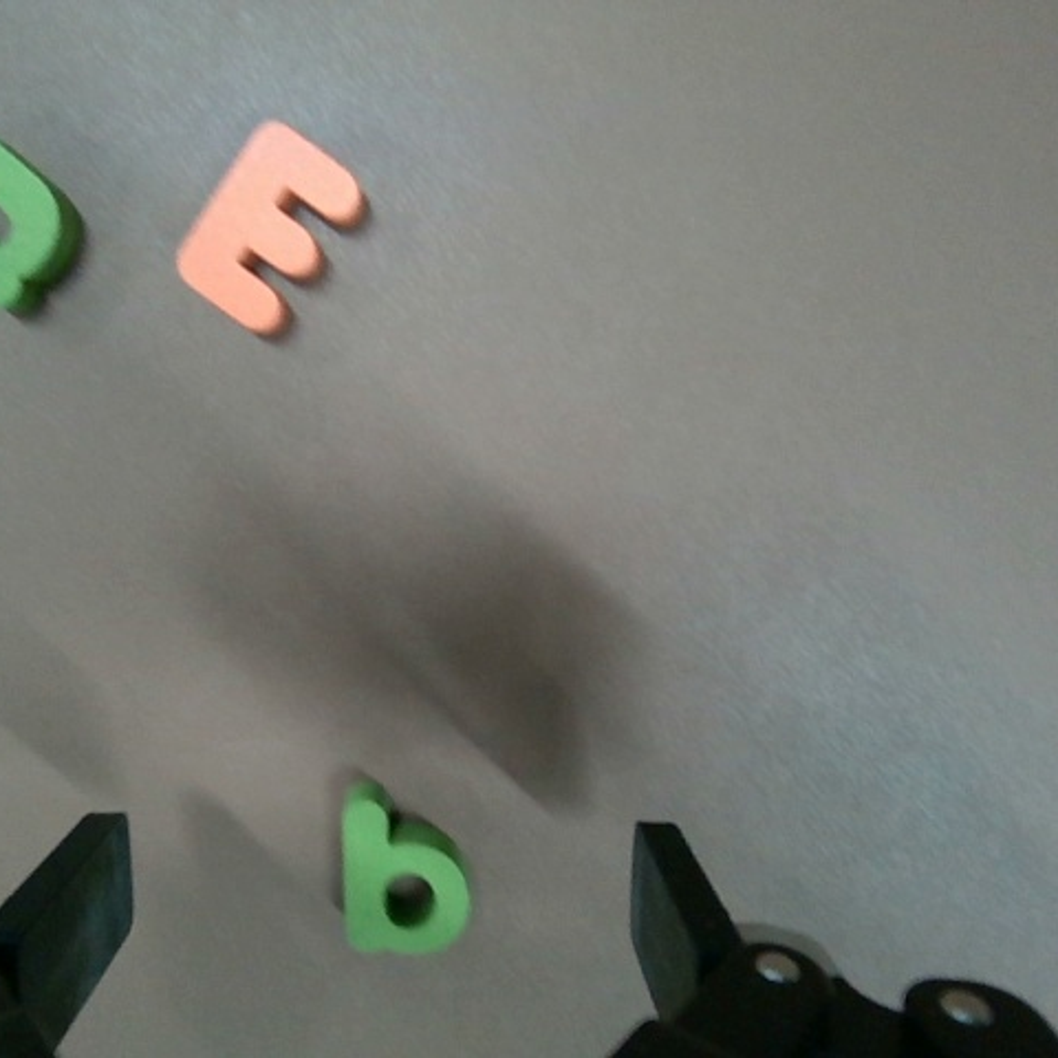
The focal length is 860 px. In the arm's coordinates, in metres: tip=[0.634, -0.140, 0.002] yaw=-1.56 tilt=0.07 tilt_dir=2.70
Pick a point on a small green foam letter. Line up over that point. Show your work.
Small green foam letter: at (397, 858)
Where the gripper would land: (383, 861)
Error right in the picture ≈ 0.003 m
Error up in the picture ≈ 0.002 m
Picture right, in the arm's axes = (cos(yaw), sin(yaw)) = (cos(-1.56), sin(-1.56)) = (0.011, -1.000)
Picture up, in the arm's axes = (-sin(yaw), cos(yaw)) = (1.000, 0.011)
Move = error right × picture right + error up × picture up = 0.003 × (0.011, -1.000) + 0.002 × (1.000, 0.011) = (0.002, -0.003) m
Goal = tip + move = (0.634, -0.140) + (0.002, -0.003) = (0.636, -0.143) m
Length of the move = √(0.002² + (-0.003)²) = 0.004 m
Lined up before moving (within 0.02 m)? 0.004 < 0.02, so yes
